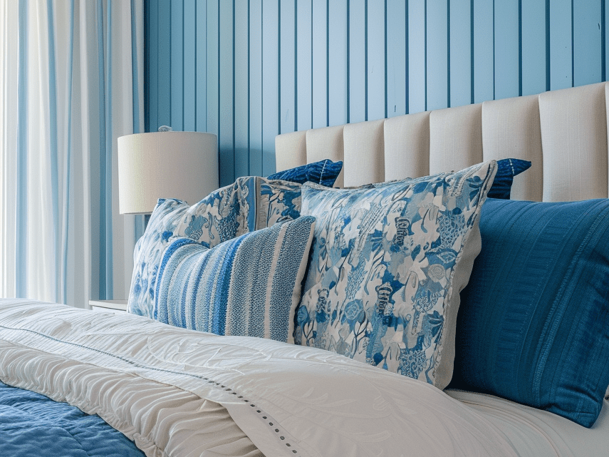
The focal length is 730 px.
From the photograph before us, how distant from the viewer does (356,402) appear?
0.88m

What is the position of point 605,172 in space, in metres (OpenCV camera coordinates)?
(0.64, -0.12, 1.61)

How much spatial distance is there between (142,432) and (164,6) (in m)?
3.03

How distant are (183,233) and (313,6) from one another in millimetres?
1117

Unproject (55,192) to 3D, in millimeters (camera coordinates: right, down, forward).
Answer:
(-1199, -175, 3438)

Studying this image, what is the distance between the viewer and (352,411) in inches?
33.9

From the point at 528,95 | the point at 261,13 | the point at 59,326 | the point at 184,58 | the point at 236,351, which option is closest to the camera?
the point at 236,351

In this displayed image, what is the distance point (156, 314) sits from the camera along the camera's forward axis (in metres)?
1.70

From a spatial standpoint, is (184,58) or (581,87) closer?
(581,87)

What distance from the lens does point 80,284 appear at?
3.51 meters

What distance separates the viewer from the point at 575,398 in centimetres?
114

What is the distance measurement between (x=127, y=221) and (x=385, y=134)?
1866 millimetres

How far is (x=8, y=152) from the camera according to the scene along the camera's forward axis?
354 cm

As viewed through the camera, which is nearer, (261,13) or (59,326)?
(59,326)

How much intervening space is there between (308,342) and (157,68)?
2.53 metres

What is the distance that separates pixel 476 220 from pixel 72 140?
2653 millimetres

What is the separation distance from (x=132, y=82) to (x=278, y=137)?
1358mm

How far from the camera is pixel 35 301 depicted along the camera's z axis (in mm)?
1857

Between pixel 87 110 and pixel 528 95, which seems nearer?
pixel 528 95

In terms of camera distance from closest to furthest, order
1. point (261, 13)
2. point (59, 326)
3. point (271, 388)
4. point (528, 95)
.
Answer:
point (271, 388)
point (59, 326)
point (528, 95)
point (261, 13)

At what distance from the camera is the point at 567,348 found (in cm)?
118

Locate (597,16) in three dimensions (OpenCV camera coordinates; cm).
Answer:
(67, -48, 172)

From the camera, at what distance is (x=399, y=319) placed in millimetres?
1253
